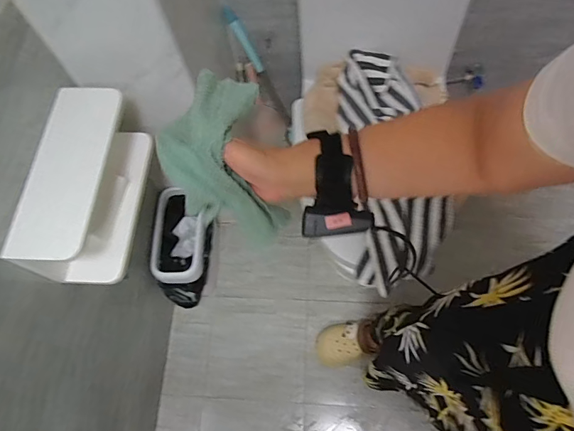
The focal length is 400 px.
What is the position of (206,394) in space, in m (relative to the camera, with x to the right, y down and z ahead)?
(-0.247, 0.547, 1.233)

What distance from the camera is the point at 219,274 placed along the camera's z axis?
53.58 inches

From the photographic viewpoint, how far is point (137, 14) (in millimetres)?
661

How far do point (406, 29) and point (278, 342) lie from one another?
95.2cm

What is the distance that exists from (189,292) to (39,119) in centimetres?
64.8

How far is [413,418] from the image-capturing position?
1.15 meters

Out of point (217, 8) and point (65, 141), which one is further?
point (217, 8)

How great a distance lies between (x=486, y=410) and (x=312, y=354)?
759mm

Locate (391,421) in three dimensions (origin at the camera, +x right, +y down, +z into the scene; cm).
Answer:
(30.4, 59.6, 116.7)

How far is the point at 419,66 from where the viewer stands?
40.07 inches

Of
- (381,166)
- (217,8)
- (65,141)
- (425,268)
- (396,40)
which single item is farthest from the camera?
(217,8)

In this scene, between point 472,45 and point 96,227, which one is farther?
point 472,45

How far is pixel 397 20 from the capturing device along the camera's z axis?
919mm

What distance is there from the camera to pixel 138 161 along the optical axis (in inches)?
32.43

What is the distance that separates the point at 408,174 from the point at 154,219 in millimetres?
845

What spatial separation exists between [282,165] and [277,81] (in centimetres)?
102.5

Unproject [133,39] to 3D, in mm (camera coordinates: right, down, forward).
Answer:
(-265, -303, 693)

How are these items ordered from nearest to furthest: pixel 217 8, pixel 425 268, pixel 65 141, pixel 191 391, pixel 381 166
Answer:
pixel 381 166 → pixel 65 141 → pixel 425 268 → pixel 217 8 → pixel 191 391

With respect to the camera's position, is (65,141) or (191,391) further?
(191,391)

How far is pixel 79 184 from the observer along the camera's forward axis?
69.8 centimetres

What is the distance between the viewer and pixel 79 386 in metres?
0.82

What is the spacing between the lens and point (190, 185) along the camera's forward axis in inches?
17.60

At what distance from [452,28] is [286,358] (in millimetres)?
1012
